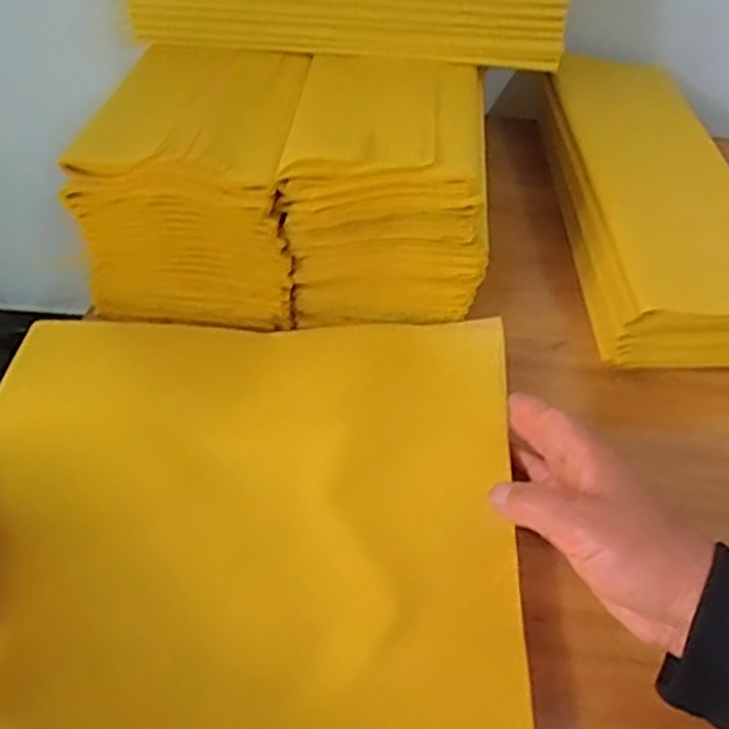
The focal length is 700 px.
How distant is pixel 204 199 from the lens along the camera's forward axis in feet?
1.355

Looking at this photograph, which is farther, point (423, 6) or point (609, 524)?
point (423, 6)

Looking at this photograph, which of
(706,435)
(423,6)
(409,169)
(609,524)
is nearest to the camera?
(609,524)

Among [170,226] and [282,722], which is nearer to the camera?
[282,722]

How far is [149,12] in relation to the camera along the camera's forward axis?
0.512 m

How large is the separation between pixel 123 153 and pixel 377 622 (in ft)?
0.985

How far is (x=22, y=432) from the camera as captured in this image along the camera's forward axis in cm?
40.4

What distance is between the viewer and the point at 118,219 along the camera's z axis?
43.5 centimetres

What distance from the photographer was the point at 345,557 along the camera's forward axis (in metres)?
0.365

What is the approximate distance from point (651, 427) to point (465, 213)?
181 mm

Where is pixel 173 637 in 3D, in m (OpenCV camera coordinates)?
(-0.094, 0.134, 0.344)

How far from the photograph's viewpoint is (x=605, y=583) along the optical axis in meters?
0.305

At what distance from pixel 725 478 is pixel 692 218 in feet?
0.619

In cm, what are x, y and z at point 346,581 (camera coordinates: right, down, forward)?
(-0.9, 11.0, 35.6)

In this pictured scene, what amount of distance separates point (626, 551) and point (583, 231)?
286 mm

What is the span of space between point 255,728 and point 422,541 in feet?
0.396

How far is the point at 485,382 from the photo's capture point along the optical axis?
0.428 metres

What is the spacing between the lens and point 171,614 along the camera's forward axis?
1.149 feet

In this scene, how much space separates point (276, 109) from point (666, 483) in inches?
13.53

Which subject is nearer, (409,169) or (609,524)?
(609,524)

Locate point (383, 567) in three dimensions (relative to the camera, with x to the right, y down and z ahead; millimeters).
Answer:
(10, 105, 363)

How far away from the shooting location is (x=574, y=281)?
525mm

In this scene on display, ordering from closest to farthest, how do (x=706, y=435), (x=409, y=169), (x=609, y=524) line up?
(x=609, y=524), (x=409, y=169), (x=706, y=435)
